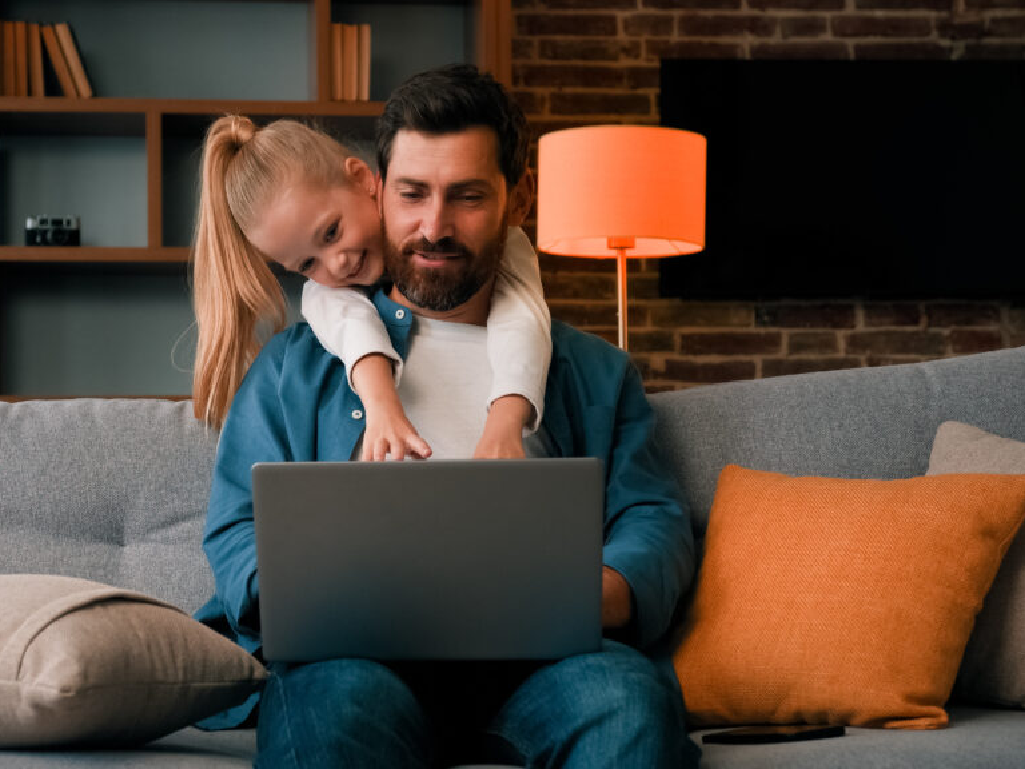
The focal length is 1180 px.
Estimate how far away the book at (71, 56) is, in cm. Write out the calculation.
Edge pixels: (60, 22), (88, 98)
True size ≈ 21.9 cm
Size in the image = √((88 − 60)² + (98 − 22)²) = 81 px
Distance = focal length × true size / size in the image = 1180 × 21.9 / 81 = 319.0 cm
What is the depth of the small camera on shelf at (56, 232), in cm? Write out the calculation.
Edge pixels: (24, 230), (80, 230)
True size ≈ 15.1 cm
Size in the image = 80 − 24 = 56 px
Distance = focal length × true size / size in the image = 1180 × 15.1 / 56 = 318.2 cm
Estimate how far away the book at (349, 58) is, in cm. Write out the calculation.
Edge pixels: (350, 24), (350, 101)
True size ≈ 20.8 cm
Size in the image = 101 − 24 = 77 px
Distance = focal length × true size / size in the image = 1180 × 20.8 / 77 = 318.8 cm
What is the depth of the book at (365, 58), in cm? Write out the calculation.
Edge pixels: (365, 23), (364, 101)
True size ≈ 21.3 cm
Size in the image = √((365 − 364)² + (101 − 23)²) = 78 px
Distance = focal length × true size / size in the image = 1180 × 21.3 / 78 = 322.2 cm
